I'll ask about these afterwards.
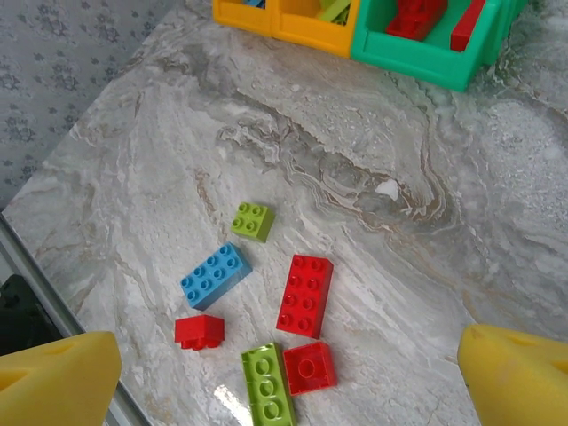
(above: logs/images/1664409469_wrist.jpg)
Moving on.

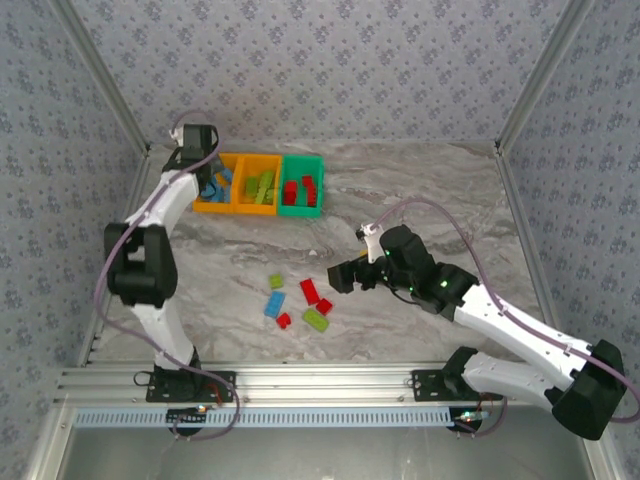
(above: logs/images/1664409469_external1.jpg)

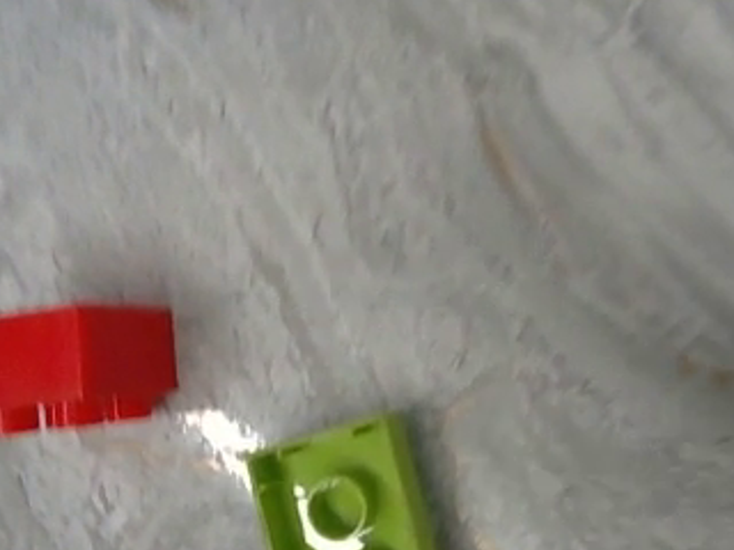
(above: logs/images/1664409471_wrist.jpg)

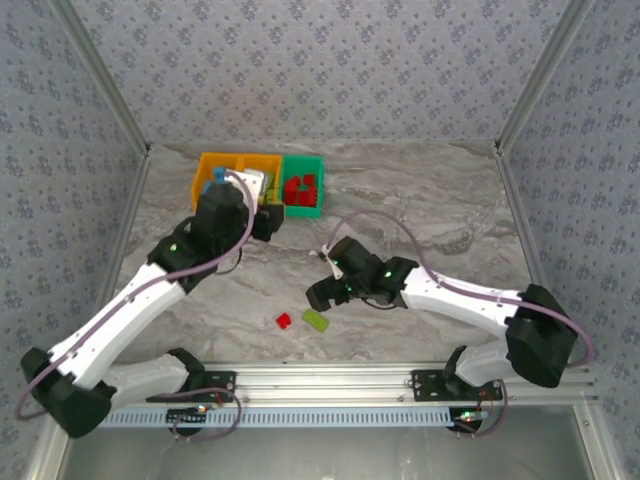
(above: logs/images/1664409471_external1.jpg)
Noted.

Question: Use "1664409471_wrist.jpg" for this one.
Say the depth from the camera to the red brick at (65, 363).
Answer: Looking through the camera, the red brick at (65, 363) is about 18.2 cm away.

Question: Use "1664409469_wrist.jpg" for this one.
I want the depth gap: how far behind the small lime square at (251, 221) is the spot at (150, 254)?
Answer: Relative to the small lime square at (251, 221), the spot at (150, 254) is further back by 5.8 cm.

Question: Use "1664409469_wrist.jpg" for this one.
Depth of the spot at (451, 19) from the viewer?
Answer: The spot at (451, 19) has a depth from the camera of 35.6 cm.

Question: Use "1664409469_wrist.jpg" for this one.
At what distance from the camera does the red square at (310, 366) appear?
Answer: The z-distance from the camera to the red square at (310, 366) is 25.9 cm.

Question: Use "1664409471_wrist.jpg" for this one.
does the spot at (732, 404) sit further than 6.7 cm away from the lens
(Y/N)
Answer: Y.

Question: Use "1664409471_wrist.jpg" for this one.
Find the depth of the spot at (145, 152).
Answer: From the look of it, the spot at (145, 152) is 21.7 cm from the camera.

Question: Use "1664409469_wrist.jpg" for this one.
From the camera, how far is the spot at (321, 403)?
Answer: The z-distance from the camera to the spot at (321, 403) is 26.1 cm.

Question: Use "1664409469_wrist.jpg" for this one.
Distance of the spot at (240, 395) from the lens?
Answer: In camera coordinates, the spot at (240, 395) has a depth of 28.7 cm.

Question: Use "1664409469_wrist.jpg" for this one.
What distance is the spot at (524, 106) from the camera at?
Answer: Seen from the camera, the spot at (524, 106) lies at a depth of 29.4 cm.

